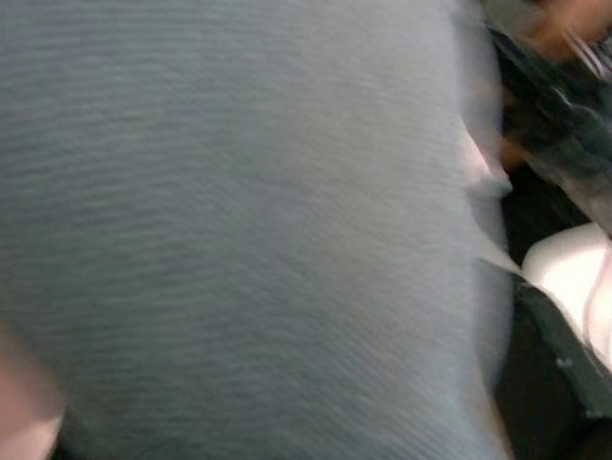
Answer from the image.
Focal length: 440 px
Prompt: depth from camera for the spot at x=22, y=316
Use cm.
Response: 5.6 cm

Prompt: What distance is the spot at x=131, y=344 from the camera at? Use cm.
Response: 5.5 cm

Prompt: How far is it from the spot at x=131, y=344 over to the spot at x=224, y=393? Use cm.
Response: 1.3 cm

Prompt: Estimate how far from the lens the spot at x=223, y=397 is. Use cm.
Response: 5.6 cm

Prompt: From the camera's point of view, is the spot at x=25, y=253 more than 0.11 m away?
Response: No

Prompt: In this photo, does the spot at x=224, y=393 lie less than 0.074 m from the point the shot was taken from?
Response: Yes

